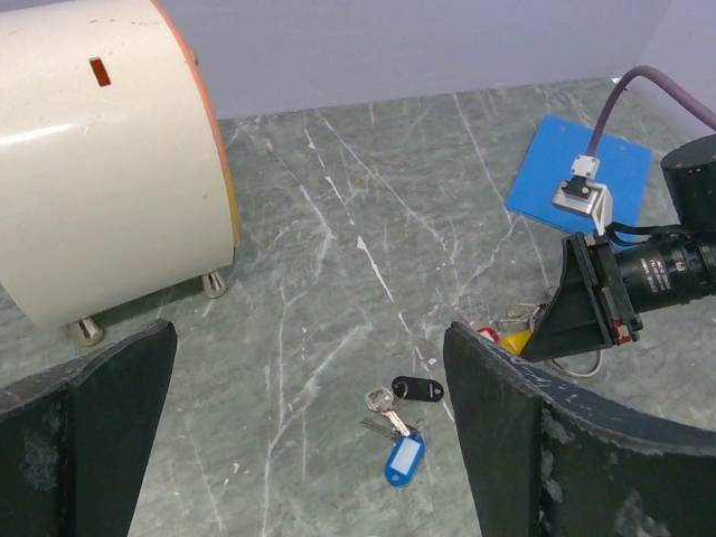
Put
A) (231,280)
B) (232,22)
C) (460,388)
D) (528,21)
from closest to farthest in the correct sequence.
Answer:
(460,388) < (231,280) < (232,22) < (528,21)

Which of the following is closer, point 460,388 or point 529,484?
point 529,484

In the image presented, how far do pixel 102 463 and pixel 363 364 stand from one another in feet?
1.220

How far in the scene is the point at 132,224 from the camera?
0.335 meters

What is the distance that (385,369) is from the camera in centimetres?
46.1

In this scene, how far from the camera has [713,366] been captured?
1.685 ft

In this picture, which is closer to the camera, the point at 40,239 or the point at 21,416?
the point at 21,416

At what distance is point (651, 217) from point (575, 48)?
1.170 ft

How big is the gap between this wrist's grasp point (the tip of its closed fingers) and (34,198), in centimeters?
24.7

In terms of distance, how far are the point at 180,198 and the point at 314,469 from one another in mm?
240

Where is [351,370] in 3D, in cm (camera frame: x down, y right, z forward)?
(9.7, -0.7, 45.6)

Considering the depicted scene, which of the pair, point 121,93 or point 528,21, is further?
point 528,21

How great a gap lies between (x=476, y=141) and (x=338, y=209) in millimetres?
265

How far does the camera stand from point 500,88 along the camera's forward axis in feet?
2.754

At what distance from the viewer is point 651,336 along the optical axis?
0.528 meters

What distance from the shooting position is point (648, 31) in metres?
0.873

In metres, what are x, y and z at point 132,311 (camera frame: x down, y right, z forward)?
(0.043, -0.224, 0.465)

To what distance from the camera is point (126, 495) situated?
0.111m

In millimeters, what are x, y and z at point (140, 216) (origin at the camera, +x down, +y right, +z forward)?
(-37, -155, 334)

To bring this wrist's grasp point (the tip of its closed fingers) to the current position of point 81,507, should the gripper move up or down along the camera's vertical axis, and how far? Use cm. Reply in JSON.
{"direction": "down", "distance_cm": 2.8}

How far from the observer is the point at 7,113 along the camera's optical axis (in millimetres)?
280

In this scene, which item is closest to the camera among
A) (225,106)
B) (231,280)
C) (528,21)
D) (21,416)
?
(21,416)

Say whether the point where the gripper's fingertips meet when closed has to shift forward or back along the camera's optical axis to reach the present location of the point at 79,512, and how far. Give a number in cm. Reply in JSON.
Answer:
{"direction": "back", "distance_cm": 5.9}

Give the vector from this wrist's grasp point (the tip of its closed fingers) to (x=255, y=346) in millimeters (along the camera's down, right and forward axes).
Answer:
(56, -83, 311)

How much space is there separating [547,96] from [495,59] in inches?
4.66

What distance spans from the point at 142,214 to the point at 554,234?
0.486 m

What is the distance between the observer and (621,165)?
707 mm
